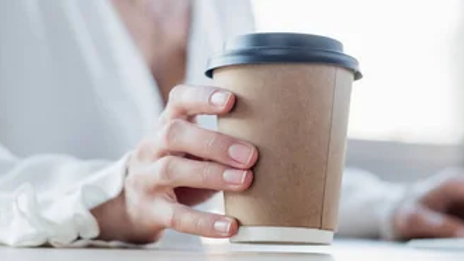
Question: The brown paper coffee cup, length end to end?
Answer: about 12.6 cm

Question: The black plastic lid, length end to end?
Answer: about 8.7 cm

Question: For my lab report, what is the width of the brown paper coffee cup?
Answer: about 7.3 cm

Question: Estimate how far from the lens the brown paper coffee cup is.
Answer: about 75.2 cm

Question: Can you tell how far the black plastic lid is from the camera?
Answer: about 74.6 cm

